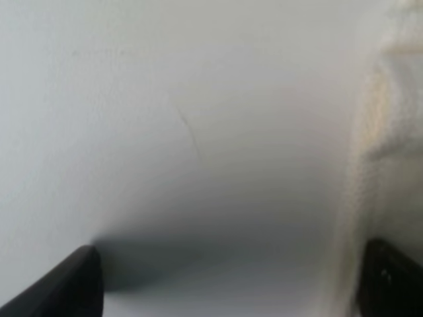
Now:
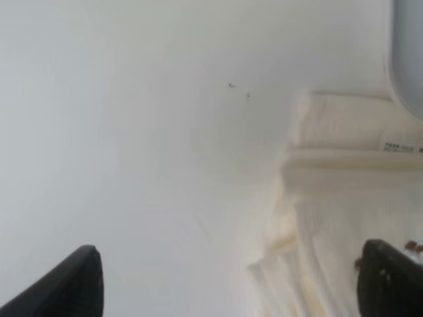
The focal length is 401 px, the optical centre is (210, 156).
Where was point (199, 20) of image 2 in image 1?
out of view
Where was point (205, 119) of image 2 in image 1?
out of view
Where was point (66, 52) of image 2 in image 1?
out of view
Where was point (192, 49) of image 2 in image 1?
out of view
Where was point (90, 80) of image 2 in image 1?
out of view
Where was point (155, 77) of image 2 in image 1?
out of view
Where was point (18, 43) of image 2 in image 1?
out of view
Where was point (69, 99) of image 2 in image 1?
out of view
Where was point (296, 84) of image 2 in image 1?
out of view
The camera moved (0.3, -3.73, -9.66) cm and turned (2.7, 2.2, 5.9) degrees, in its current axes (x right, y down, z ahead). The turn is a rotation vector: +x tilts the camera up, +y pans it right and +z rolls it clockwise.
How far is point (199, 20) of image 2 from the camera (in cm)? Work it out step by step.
In image 1: out of view, so can't triangulate
Depth by eye: about 18.7 cm
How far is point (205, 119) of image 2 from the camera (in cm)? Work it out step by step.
In image 1: out of view, so can't triangulate
Depth by eye: about 19.9 cm
